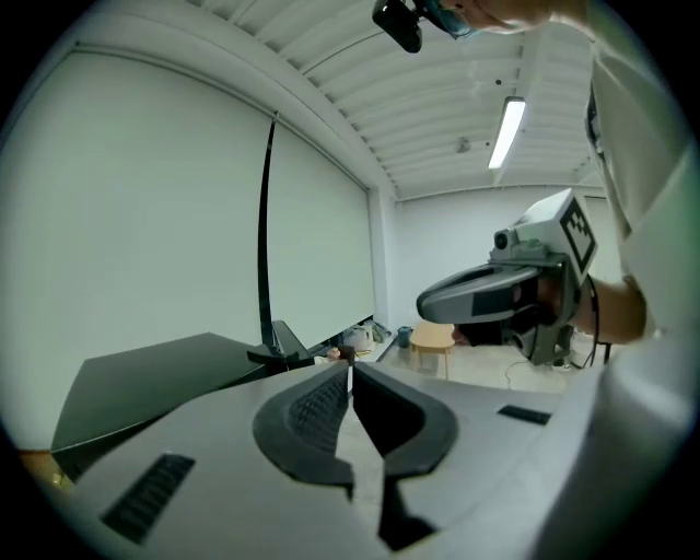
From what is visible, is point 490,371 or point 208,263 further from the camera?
point 490,371

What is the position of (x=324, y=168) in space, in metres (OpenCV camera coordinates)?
(-0.301, -1.258, 1.648)

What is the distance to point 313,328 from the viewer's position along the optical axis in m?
1.405

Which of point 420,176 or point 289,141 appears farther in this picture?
point 420,176

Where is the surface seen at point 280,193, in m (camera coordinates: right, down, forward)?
(-0.557, -0.693, 1.164)

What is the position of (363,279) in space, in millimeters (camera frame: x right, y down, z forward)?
(178, -11, 2296)

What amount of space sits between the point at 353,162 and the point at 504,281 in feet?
7.794

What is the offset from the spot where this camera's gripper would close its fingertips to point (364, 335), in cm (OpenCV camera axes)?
(14.4, 55.3, 165.1)

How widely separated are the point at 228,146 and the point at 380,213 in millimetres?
2162

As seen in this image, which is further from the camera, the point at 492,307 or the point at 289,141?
the point at 289,141

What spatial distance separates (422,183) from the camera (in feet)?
9.529

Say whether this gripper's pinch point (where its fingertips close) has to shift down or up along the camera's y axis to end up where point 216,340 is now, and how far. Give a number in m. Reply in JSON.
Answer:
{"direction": "down", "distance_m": 0.114}

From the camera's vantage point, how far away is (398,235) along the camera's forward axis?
3.261m

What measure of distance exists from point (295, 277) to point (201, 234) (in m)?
0.723

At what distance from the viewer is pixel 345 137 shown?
5.133ft

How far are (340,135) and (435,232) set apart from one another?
2430 mm

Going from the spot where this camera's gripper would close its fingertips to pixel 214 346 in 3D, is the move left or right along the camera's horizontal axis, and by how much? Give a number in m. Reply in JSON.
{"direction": "left", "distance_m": 0.349}

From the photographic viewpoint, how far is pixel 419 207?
3.119m

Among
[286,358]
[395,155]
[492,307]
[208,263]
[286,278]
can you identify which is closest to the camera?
[492,307]

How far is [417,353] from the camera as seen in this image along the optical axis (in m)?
1.723

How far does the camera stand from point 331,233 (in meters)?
1.724

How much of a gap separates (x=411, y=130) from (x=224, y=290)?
2615 millimetres

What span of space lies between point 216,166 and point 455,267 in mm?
3575

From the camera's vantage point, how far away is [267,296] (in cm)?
105.7

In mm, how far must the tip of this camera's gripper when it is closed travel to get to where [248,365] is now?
261

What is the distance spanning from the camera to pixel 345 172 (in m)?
2.018

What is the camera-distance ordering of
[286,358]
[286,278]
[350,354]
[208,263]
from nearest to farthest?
1. [286,358]
2. [208,263]
3. [286,278]
4. [350,354]
